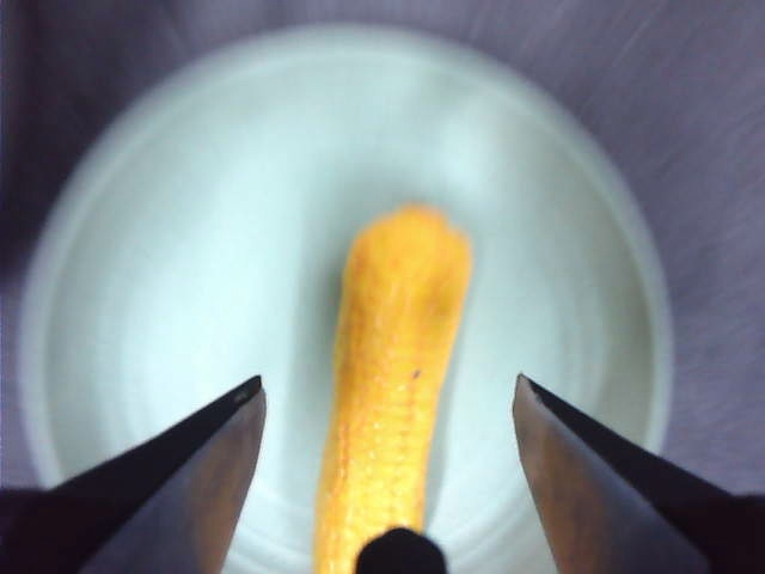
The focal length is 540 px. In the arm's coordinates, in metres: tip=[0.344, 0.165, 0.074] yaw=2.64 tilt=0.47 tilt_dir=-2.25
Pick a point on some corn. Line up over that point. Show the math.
Corn: at (396, 383)
Going straight down, the gripper lands at: (383, 381)
Offset right in the picture ≈ 0.004 m
Offset up in the picture ≈ 0.000 m
Picture right, in the arm's axes = (cos(yaw), sin(yaw)) = (cos(2.64), sin(2.64)) = (-0.877, 0.481)
Picture up, in the arm's axes = (-sin(yaw), cos(yaw)) = (-0.481, -0.877)
Move = offset right × picture right + offset up × picture up = 0.004 × (-0.877, 0.481) + 0.000 × (-0.481, -0.877) = (-0.004, 0.002) m
Target = tip + move = (0.344, 0.165) + (-0.004, 0.002) = (0.340, 0.167) m
Length of the move = √((-0.004)² + 0.002²) = 0.004 m
Lined up to begin with (within 0.02 m)? 0.004 < 0.02, so yes
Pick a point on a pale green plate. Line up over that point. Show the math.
Pale green plate: at (155, 238)
Going straight down, the gripper lands at: (383, 381)
Offset right in the picture ≈ -0.074 m
Offset up in the picture ≈ 0.044 m
Picture right, in the arm's axes = (cos(yaw), sin(yaw)) = (cos(2.64), sin(2.64)) = (-0.877, 0.481)
Picture up, in the arm's axes = (-sin(yaw), cos(yaw)) = (-0.481, -0.877)
Move = offset right × picture right + offset up × picture up = -0.074 × (-0.877, 0.481) + 0.044 × (-0.481, -0.877) = (0.044, -0.074) m
Target = tip + move = (0.344, 0.165) + (0.044, -0.074) = (0.388, 0.091) m
Length of the move = √(0.044² + (-0.074)²) = 0.086 m
Lined up to begin with (within 0.02 m)? 0.086 ≥ 0.02, so no
